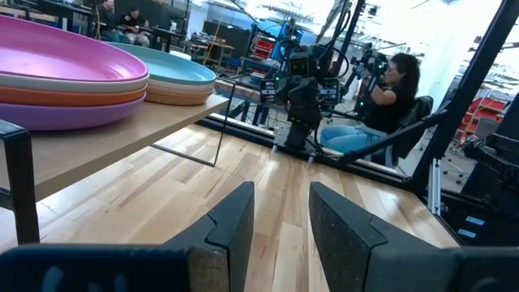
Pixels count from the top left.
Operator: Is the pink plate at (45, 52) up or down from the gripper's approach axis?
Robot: up
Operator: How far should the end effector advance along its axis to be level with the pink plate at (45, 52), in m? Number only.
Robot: 0.193
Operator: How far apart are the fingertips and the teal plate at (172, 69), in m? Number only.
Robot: 0.416
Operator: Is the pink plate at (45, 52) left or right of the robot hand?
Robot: left
